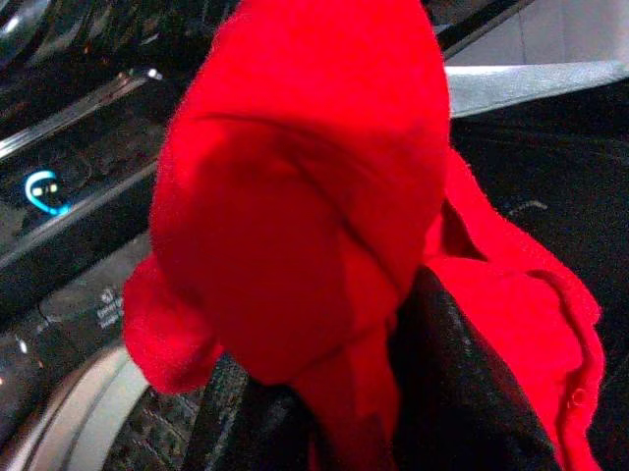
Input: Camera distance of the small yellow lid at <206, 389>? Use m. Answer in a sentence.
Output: I can't see the small yellow lid here.
Input: depth of the red garment at <315, 195>
Use m. Tell me briefly.
Output: Approximately 0.057 metres.
Input: Would pixel <382, 256> be more than 0.04 metres from the camera in this shot? (yes/no)
Output: yes
Input: Camera-wise, pixel <120, 365> or pixel <455, 311>, which is closer? Answer in a sentence.
Output: Pixel <455, 311> is the nearer one.
